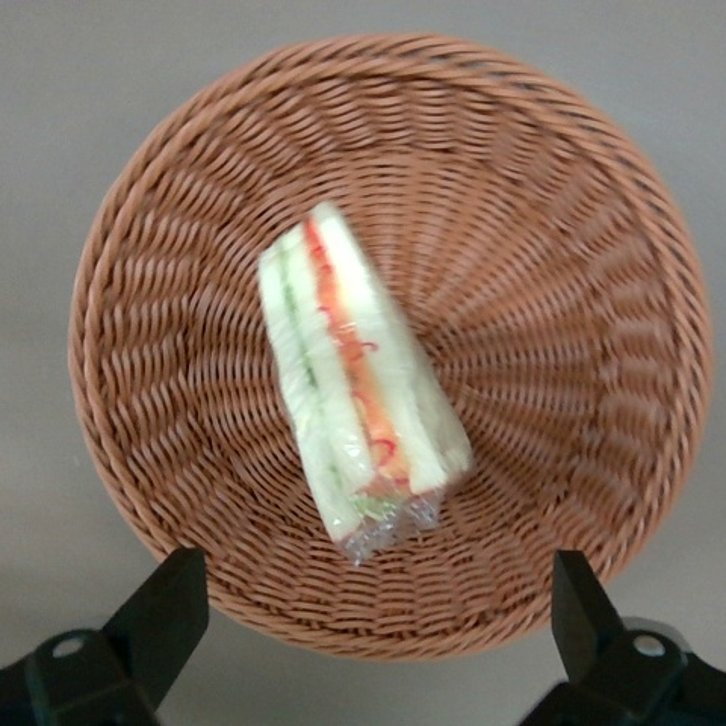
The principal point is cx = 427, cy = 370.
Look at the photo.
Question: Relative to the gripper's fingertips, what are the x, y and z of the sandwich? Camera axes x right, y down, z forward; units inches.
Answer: [-0.6, -1.8, 2.2]

